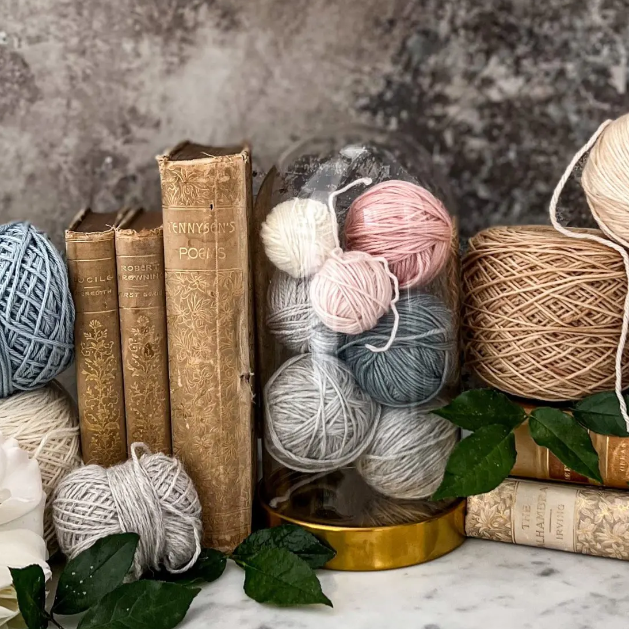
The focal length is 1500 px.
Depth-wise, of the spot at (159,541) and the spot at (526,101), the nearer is the spot at (159,541).
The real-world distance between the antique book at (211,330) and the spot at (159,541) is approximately 10 centimeters.
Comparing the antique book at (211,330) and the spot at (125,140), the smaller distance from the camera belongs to the antique book at (211,330).
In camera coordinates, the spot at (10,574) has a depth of 63 centimeters.
